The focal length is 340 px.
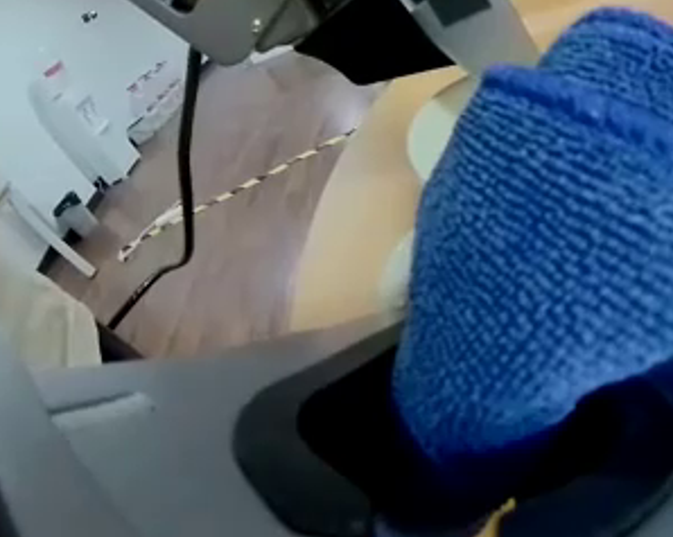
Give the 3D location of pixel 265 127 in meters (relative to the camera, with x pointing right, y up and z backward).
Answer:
(-0.542, 0.940, -2.361)

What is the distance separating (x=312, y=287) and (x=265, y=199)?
1.715m

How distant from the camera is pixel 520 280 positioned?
5.8cm

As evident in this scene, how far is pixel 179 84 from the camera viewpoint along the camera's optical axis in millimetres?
3491

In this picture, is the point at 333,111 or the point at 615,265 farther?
the point at 333,111

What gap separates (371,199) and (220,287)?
1.514 meters

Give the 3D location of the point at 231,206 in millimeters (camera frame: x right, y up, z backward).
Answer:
(-591, 318, -1994)

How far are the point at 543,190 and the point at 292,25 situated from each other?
4.56 inches

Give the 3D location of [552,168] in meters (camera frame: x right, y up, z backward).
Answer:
(0.037, 0.016, -0.050)

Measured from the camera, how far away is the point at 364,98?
1.994 meters

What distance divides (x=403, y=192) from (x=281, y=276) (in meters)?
1.305

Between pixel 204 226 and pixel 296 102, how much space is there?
1.100 metres

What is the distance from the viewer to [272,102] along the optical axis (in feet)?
8.467

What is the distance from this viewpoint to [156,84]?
133.71 inches

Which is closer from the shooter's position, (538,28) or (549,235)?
(549,235)

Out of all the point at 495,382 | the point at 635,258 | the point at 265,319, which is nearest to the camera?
the point at 635,258

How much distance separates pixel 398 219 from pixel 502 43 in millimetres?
144

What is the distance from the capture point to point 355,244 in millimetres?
235

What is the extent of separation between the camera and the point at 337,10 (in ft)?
0.426

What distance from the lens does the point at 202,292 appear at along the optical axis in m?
1.700

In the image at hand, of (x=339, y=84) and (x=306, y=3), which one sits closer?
(x=306, y=3)

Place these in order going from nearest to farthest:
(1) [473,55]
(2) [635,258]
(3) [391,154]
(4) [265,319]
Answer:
(2) [635,258] < (1) [473,55] < (3) [391,154] < (4) [265,319]

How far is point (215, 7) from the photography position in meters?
0.108
